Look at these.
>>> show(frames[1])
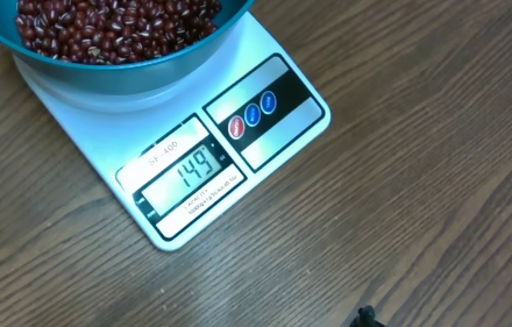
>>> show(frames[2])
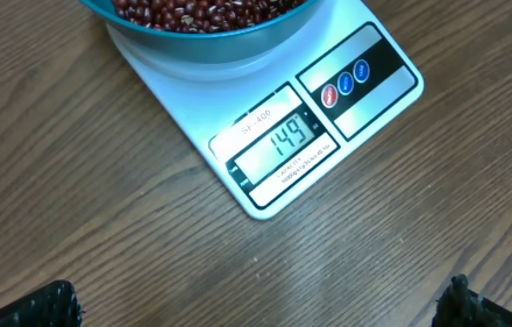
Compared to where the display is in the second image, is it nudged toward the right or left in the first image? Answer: left
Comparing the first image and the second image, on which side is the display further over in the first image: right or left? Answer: left
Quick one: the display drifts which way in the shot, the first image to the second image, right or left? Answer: right
